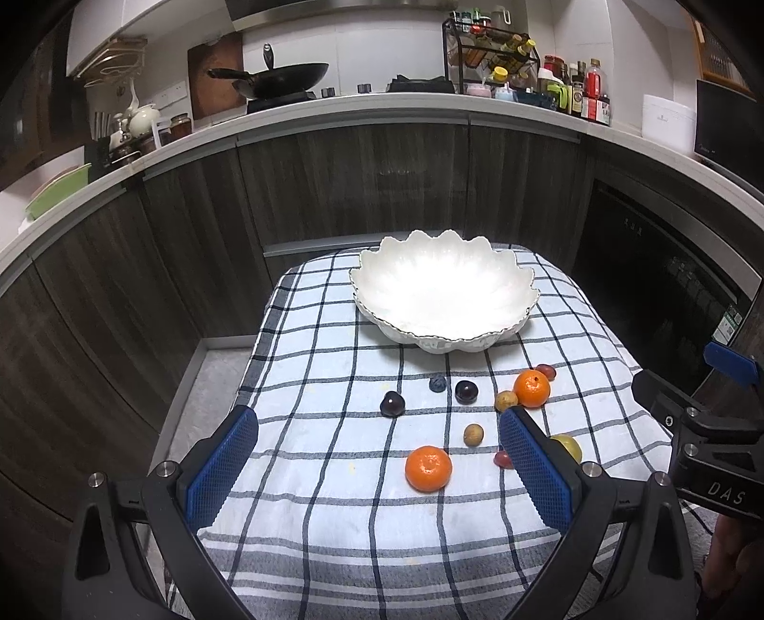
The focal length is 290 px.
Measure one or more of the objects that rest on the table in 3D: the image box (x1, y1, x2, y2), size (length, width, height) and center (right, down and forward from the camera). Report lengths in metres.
- orange tangerine: [405, 445, 452, 492], [0.041, 0.039, 0.031], [0.045, 0.153, 0.247] m
- orange tangerine: [513, 370, 551, 408], [0.040, 0.037, 0.032], [0.176, 0.094, 0.307] m
- dark cherry: [380, 391, 405, 418], [0.024, 0.022, 0.017], [0.013, 0.108, 0.316] m
- dark cherry: [455, 380, 478, 404], [0.026, 0.018, 0.018], [0.097, 0.097, 0.322] m

